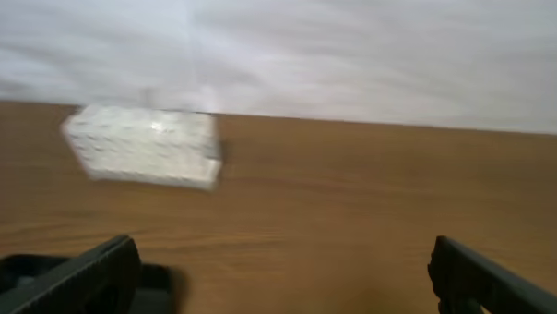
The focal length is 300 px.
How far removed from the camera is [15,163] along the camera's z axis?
0.461 m

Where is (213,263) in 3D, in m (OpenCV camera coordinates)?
(-0.074, 0.122, 0.344)

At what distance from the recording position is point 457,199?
1.381 feet

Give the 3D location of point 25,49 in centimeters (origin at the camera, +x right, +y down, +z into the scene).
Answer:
(-42.6, -18.1, 51.6)

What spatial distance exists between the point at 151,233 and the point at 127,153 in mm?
111

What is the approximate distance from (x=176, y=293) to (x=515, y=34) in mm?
571

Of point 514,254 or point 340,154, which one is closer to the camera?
point 514,254

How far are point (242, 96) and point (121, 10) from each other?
222mm

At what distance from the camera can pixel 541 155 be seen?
0.497 meters

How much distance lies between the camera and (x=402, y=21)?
437 millimetres

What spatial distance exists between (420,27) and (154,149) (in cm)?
41.5

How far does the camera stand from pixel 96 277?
0.251 feet

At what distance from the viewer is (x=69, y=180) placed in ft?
1.434

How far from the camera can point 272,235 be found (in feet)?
1.227

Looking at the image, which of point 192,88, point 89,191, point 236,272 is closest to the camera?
point 236,272

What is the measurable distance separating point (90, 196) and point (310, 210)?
0.301 meters

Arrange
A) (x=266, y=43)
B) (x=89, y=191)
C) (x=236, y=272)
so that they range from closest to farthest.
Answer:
(x=236, y=272)
(x=89, y=191)
(x=266, y=43)

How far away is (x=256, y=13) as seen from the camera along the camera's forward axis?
17.61 inches

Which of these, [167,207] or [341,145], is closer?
[167,207]

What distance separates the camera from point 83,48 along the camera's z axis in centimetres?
50.5

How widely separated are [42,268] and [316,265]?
28.5cm

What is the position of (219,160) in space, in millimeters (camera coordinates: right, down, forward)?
(-92, 5, 475)

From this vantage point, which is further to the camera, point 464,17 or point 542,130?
point 542,130
